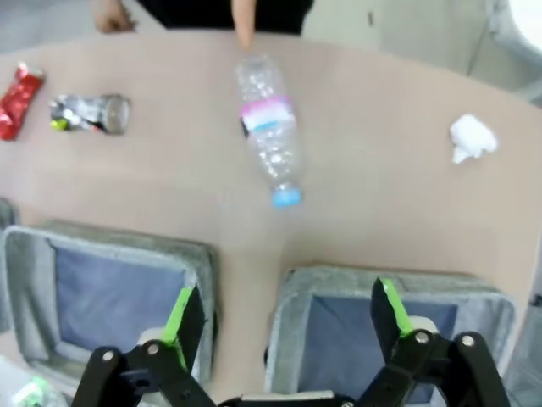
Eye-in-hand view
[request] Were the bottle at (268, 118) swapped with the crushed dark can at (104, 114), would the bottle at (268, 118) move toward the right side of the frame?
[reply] no
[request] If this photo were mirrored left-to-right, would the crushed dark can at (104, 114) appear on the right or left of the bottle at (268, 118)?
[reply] right
